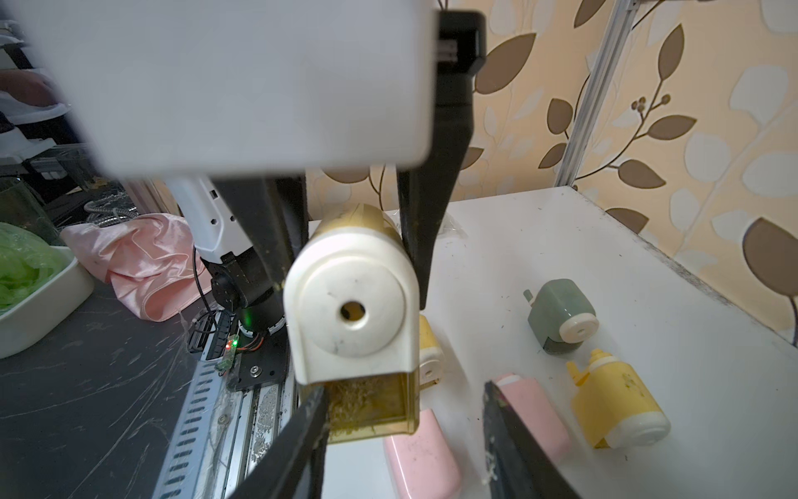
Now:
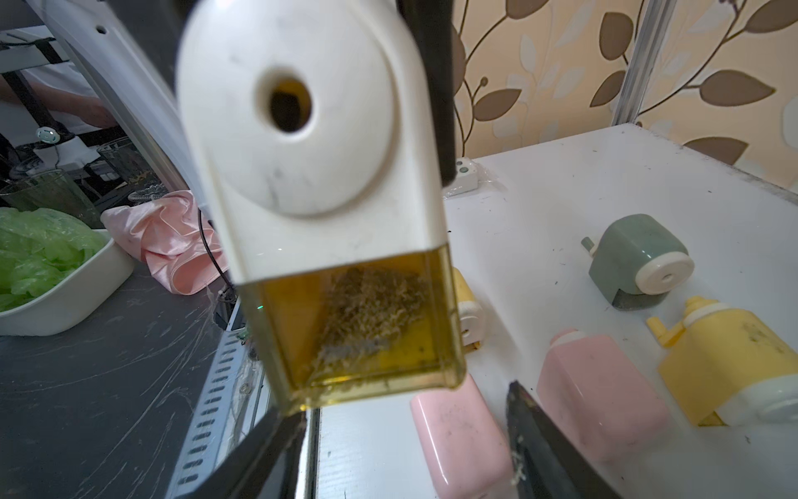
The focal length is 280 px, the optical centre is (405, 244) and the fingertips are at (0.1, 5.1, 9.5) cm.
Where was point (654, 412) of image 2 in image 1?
[562, 439]
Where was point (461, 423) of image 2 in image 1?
[423, 451]
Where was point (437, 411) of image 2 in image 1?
[405, 442]
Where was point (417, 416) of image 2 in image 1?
[388, 447]
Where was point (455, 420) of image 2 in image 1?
[419, 449]
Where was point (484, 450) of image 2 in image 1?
[440, 472]
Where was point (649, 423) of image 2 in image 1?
[559, 448]
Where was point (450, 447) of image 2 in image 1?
[415, 469]
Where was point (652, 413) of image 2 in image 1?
[561, 440]
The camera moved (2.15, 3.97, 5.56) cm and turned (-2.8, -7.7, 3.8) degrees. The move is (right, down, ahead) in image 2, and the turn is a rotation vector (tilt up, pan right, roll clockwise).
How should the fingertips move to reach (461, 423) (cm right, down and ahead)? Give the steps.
In image 1: (423, 451)
Lens distortion: small
Corrected for the turn = (423, 451) rotated by (2.8, 7.7, -3.8) degrees = (473, 432)
Disparity in x = 473 - 461 = 12 px
Pixels from centre = 473 - 405 = 68 px
Depth = (focal length * move right - pixels from centre * move ahead) / disparity = (280 * 2.15 - 68 * 5.56) / 12 = (602 - 378.08) / 12 = 223.92 / 12 = 18.7 cm
Right of the camera ~ 3.7 cm
Down from the camera ~ 11.2 cm
From the fingertips = (right, down, depth) - fingertips = (3.7, 11.2, 18.7) - (0.1, 5.1, 9.5) = (3.6, 6.1, 9.2) cm
Between the fingers? no
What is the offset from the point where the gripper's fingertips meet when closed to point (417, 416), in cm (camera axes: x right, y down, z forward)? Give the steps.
In image 1: (388, 447)
Lens distortion: small
Corrected for the turn = (388, 447) rotated by (2.8, 7.7, -3.8) degrees = (438, 427)
Disparity in x = 438 - 417 = 21 px
Pixels from centre = 438 - 405 = 33 px
Depth = (focal length * move right - pixels from centre * move ahead) / disparity = (280 * 2.15 - 33 * 5.56) / 21 = (602 - 183.48) / 21 = 418.52 / 21 = 19.9 cm
Right of the camera ~ 0.8 cm
Down from the camera ~ 11.3 cm
From the fingertips = (right, down, depth) - fingertips = (0.8, 11.3, 19.9) - (0.1, 5.1, 9.5) = (0.7, 6.2, 10.4) cm
Between the fingers? no
